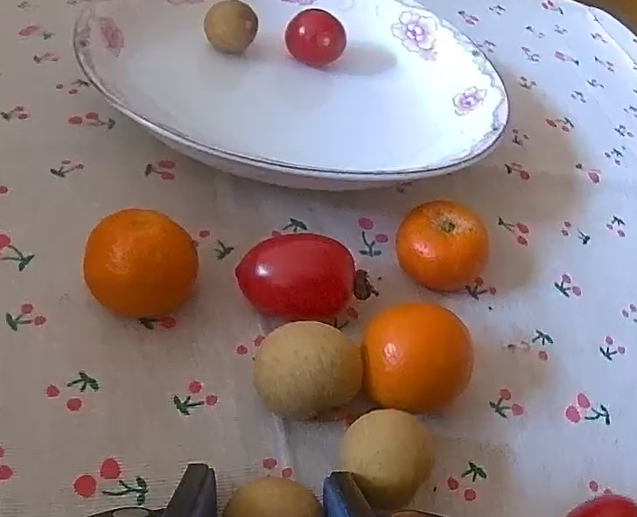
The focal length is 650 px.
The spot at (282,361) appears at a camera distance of 17.7 cm.
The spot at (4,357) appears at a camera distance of 17.7 cm.
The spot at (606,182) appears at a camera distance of 31.4 cm.
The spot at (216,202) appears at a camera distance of 24.1 cm.
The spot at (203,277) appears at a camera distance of 21.6 cm.
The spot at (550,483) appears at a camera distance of 19.4 cm.
